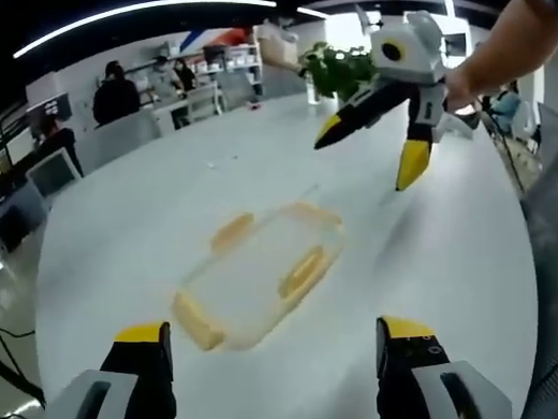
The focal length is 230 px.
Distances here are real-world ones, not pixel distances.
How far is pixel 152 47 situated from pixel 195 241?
5.22 meters

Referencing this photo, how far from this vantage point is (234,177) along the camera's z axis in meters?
0.41

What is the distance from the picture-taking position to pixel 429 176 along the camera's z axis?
0.34 m

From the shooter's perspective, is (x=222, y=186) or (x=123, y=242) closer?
(x=123, y=242)

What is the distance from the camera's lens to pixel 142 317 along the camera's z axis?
0.18m

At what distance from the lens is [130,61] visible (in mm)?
3120

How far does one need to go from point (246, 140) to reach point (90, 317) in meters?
0.55

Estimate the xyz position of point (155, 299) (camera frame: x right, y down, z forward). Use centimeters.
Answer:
(-13.1, 9.4, 20.2)

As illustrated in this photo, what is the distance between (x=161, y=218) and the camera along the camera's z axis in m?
0.33

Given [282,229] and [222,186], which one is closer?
[282,229]

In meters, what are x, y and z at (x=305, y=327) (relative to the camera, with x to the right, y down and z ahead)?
(0.022, 0.097, 0.170)

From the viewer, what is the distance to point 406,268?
203mm

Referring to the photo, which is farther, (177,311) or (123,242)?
(123,242)

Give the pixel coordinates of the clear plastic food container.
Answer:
(258,275)

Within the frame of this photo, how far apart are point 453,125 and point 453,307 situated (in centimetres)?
68.7

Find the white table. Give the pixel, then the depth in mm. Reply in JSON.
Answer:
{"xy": [440, 270], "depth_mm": 190}

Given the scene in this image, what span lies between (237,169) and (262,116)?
1.673 ft

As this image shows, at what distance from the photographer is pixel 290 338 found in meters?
0.16

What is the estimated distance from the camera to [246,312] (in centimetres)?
18.6
